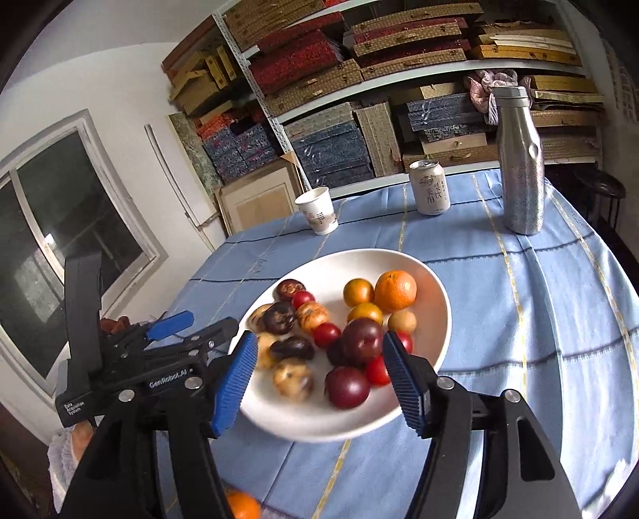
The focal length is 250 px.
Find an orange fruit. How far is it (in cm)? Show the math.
Pixel: (395, 289)
Opposite edges: (374, 290), (416, 292)
Size in the image = sqrt((416 - 374)^2 + (292 - 290)^2) = 42 px
True size ≈ 4.5 cm
Depth = focal length * true size / size in the image = 250 * 4.5 / 42 = 26.8 cm
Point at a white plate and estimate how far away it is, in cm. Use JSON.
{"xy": [311, 420], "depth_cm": 19.8}
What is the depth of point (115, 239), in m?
1.064
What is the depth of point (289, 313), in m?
0.275
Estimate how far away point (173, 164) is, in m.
1.271
